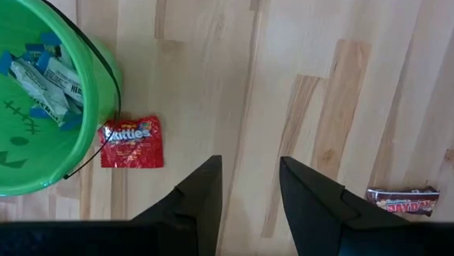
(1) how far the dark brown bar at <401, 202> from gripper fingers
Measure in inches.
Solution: 12.8
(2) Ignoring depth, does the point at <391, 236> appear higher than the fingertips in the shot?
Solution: no
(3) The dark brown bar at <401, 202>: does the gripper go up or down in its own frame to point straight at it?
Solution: down
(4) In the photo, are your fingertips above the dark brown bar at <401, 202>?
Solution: yes
